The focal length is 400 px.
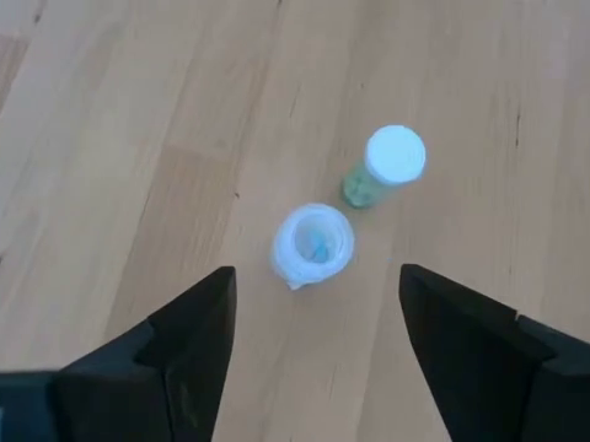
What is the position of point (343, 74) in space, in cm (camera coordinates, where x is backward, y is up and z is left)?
(-24.7, 9.2, -3.0)

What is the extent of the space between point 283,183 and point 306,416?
0.127m

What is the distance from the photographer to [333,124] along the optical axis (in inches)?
9.45

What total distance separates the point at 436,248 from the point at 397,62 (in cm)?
12.0

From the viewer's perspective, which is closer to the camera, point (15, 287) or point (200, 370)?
point (200, 370)

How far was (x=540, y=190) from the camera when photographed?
244 millimetres

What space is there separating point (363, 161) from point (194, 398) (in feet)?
0.438

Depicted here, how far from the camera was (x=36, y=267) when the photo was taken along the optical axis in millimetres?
209

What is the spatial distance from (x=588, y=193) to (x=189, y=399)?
0.271 m

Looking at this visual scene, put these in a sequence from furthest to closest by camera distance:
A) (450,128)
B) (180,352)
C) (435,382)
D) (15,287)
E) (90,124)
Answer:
(450,128) > (90,124) > (15,287) > (435,382) > (180,352)

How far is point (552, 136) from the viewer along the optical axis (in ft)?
0.825

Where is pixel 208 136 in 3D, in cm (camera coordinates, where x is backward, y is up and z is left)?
(-23.1, 4.9, 5.1)

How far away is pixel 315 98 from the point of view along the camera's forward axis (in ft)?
0.794

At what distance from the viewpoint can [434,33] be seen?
0.259 m

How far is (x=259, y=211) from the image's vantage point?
0.225 metres

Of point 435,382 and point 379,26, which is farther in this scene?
point 379,26

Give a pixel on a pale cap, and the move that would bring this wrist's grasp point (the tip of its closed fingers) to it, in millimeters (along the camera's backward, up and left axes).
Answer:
(384, 168), offset (-62, 41, -30)

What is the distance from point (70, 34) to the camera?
0.774 ft
